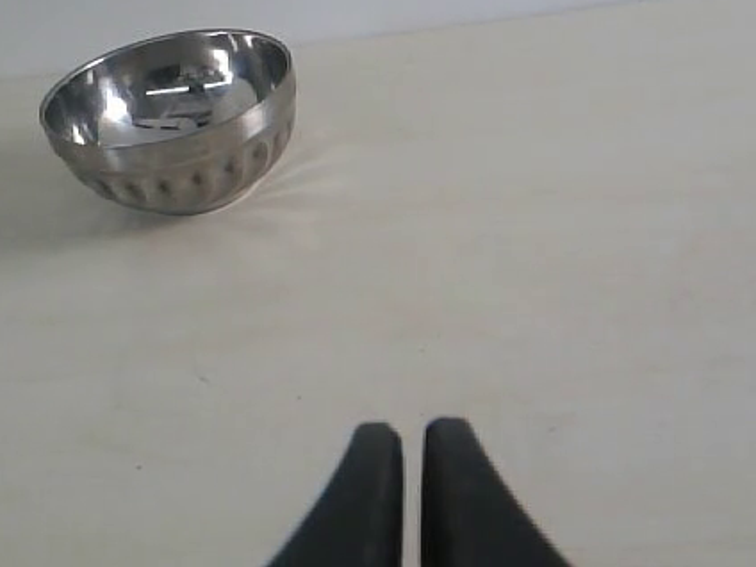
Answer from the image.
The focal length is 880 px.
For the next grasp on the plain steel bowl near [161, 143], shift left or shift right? left
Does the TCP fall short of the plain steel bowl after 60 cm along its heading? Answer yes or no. no
